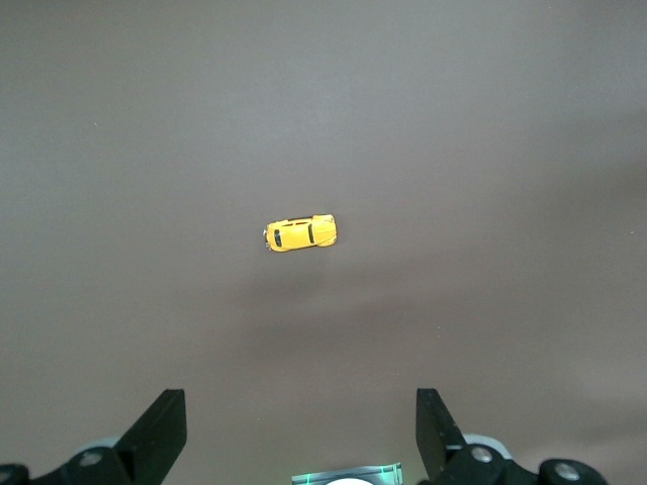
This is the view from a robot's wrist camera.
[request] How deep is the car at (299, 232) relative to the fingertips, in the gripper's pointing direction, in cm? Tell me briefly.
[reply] Looks like 42.2 cm.
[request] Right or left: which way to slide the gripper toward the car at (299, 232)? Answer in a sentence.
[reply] Pretty sure it's left.
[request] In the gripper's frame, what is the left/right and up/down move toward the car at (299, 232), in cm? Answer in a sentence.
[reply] Go 3.0 cm left and 4.6 cm up.
